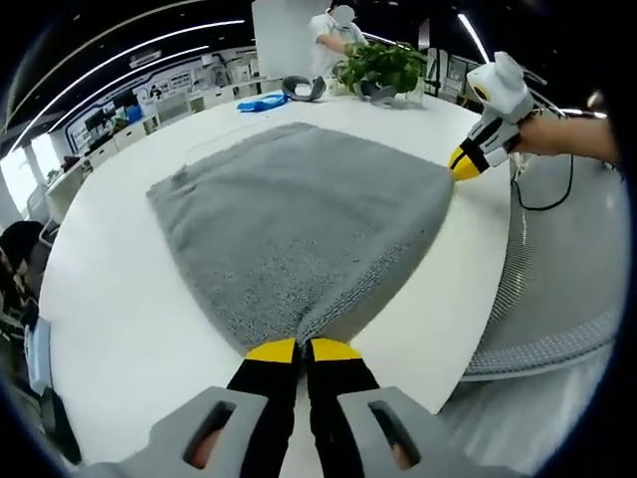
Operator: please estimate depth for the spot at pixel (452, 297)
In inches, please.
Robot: 5.6 inches
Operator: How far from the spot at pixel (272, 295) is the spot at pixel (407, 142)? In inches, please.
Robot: 15.2 inches
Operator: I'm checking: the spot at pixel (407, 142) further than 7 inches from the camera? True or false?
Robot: true
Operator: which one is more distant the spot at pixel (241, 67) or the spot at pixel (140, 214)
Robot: the spot at pixel (241, 67)
